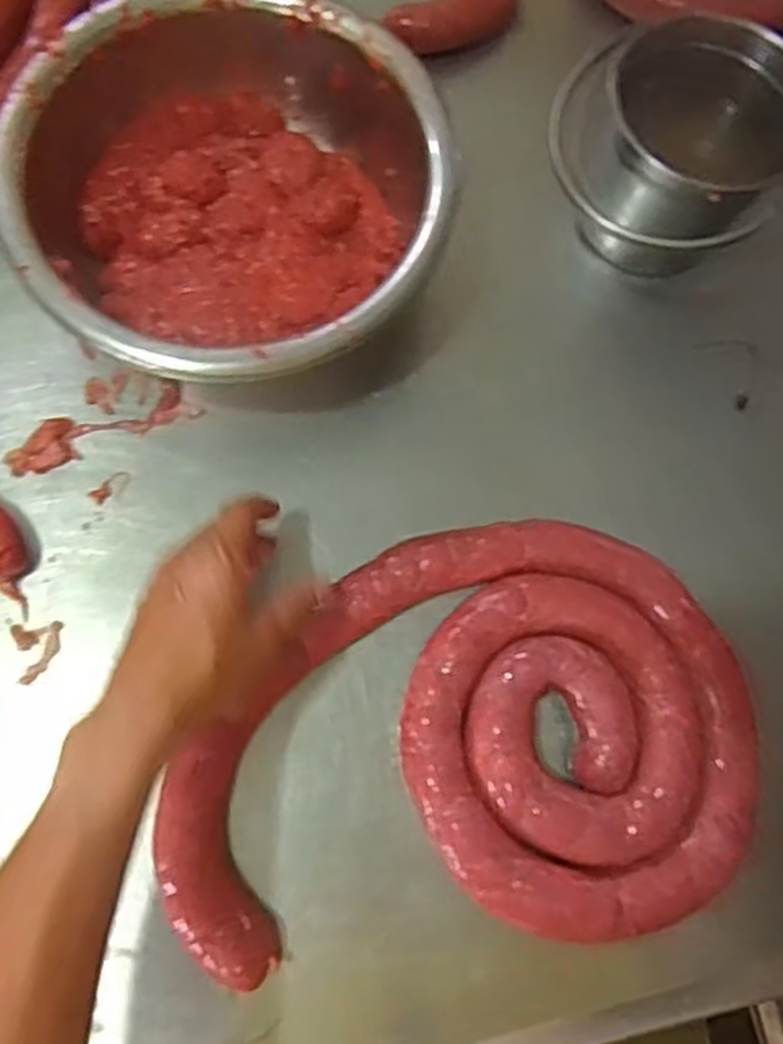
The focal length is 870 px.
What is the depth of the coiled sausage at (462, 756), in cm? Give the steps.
Opposite edges: (162, 779), (758, 779)
True span: about 35.9 cm
Span in pixels = 758 - 162 = 596 px
Distance from the camera = focal length * true span / span in pixels = 870 * 35.9 / 596 = 52.4 cm
